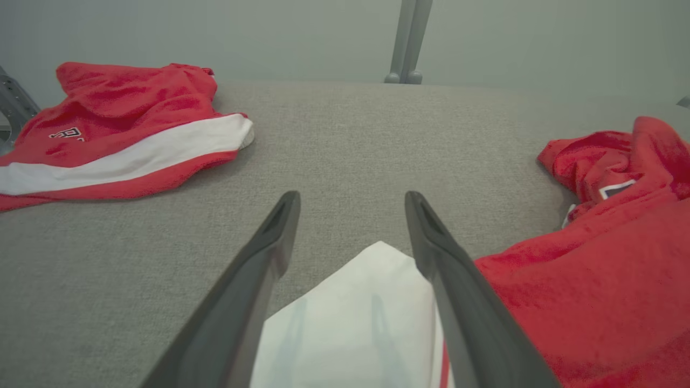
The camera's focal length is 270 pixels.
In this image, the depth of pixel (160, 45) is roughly 23.5 in.
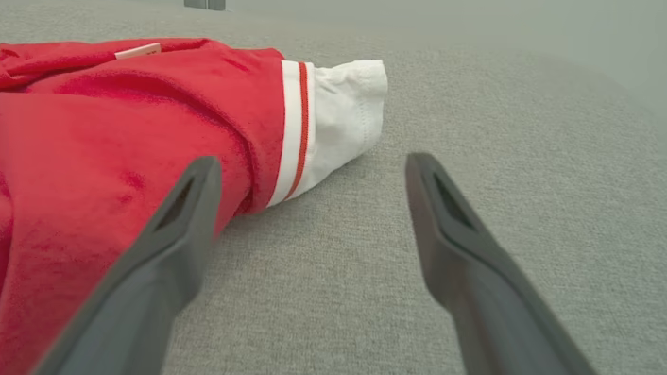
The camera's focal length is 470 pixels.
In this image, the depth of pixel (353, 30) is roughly 18.4 in.
